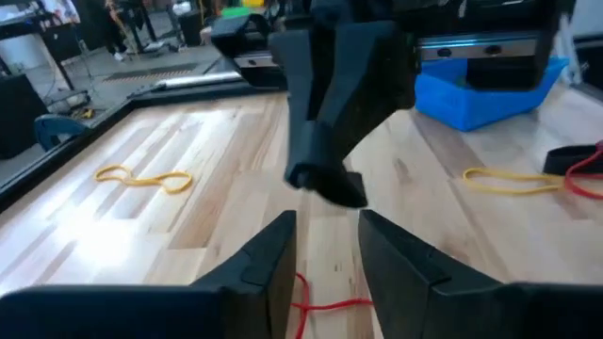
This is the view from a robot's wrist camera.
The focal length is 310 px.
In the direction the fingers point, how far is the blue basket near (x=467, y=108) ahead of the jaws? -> Around 24.7 centimetres forward.
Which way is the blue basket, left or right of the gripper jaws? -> That's right.
